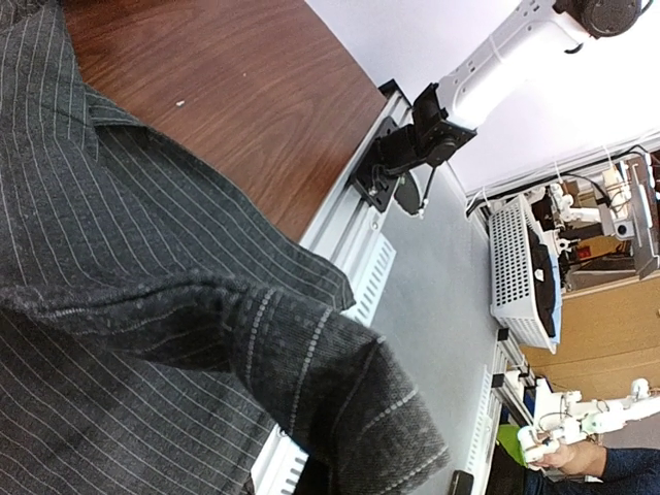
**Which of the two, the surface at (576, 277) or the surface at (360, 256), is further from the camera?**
the surface at (576, 277)

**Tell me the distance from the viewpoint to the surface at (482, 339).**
approx. 61.9 cm

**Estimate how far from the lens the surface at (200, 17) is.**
approx. 31.9 cm

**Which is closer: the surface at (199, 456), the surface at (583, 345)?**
the surface at (199, 456)

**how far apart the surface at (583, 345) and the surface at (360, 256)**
approx. 238.9 cm

